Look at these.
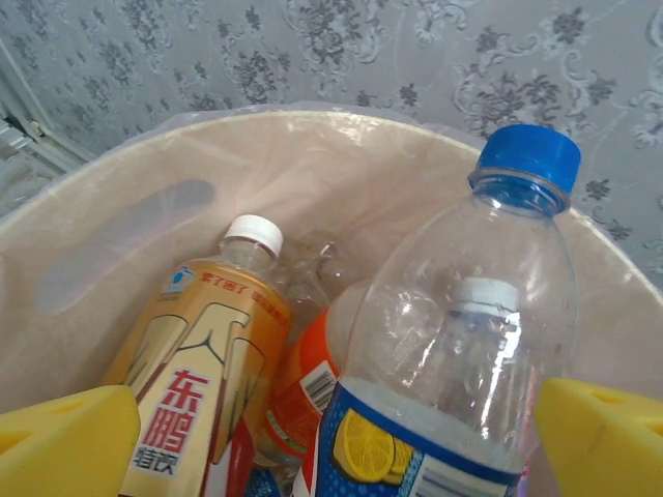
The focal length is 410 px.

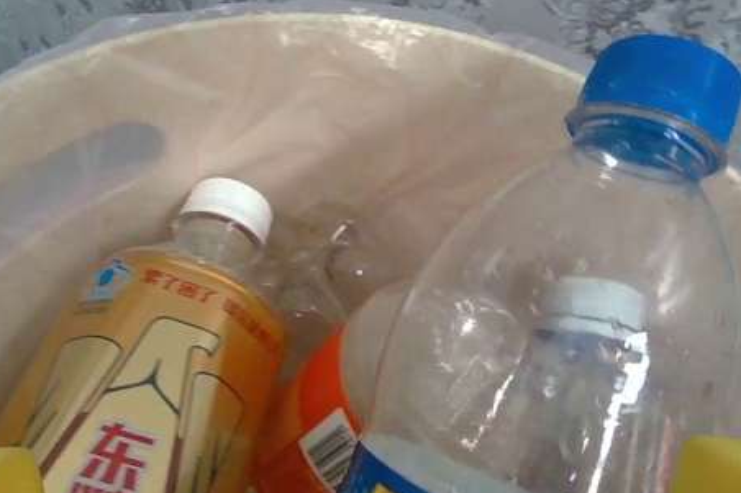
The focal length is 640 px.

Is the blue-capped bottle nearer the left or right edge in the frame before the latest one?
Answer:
right
